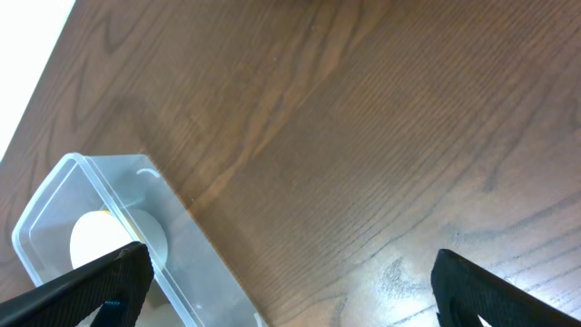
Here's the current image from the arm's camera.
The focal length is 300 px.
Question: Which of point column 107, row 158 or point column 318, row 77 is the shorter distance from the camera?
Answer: point column 318, row 77

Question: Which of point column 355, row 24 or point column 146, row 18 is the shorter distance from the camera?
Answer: point column 355, row 24

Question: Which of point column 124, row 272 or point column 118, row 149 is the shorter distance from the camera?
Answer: point column 124, row 272

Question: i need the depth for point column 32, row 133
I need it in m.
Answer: 0.488 m

